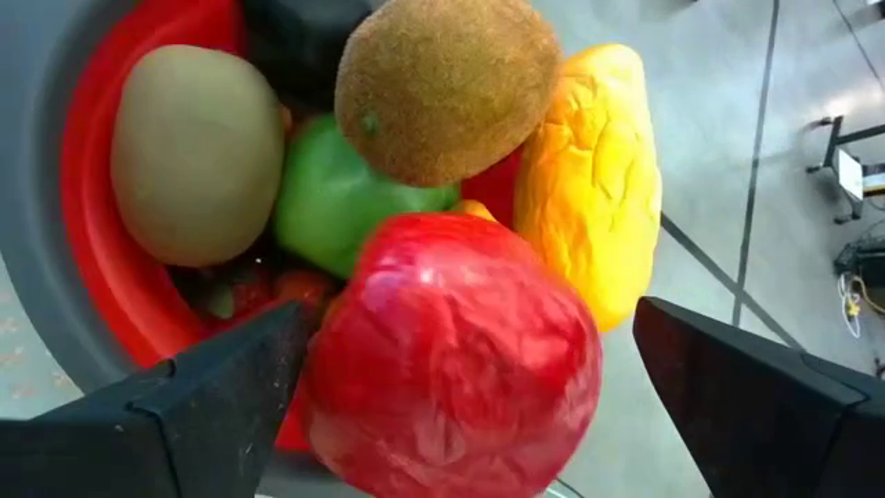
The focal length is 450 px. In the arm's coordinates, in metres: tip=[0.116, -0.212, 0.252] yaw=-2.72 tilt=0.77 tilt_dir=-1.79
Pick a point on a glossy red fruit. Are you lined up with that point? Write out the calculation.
Glossy red fruit: pixel (457, 352)
Where the gripper would land if it went straight down: (484, 321)
Offset right in the picture: about -0.014 m
Offset up in the picture: about -0.008 m
Picture right, in the arm's axes = (cos(yaw), sin(yaw)) = (cos(-2.72), sin(-2.72)) = (-0.912, -0.409)
Picture up, in the arm's axes = (-sin(yaw), cos(yaw)) = (0.409, -0.912)
Move = offset right * picture right + offset up * picture up = -0.014 * (-0.912, -0.409) + (-0.008) * (0.409, -0.912) = (0.009, 0.013) m
Target = tip + move = (0.116, -0.212) + (0.009, 0.013) = (0.125, -0.199) m
Length of the move = sqrt(0.009^2 + 0.013^2) = 0.016 m
Lined up (within 0.02 m)? 0.016 < 0.02, so yes
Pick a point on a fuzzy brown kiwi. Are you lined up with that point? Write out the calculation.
Fuzzy brown kiwi: pixel (450, 83)
Where the gripper would land if it went straight down: (484, 321)
Offset right in the picture: about -0.011 m
Offset up in the picture: about 0.060 m
Picture right, in the arm's axes = (cos(yaw), sin(yaw)) = (cos(-2.72), sin(-2.72)) = (-0.912, -0.409)
Picture up, in the arm's axes = (-sin(yaw), cos(yaw)) = (0.409, -0.912)
Move = offset right * picture right + offset up * picture up = -0.011 * (-0.912, -0.409) + 0.060 * (0.409, -0.912) = (0.035, -0.050) m
Target = tip + move = (0.116, -0.212) + (0.035, -0.050) = (0.151, -0.262) m
Length of the move = sqrt(0.035^2 + (-0.050)^2) = 0.061 m
Lined up (within 0.02 m)? 0.061 >= 0.02, so no
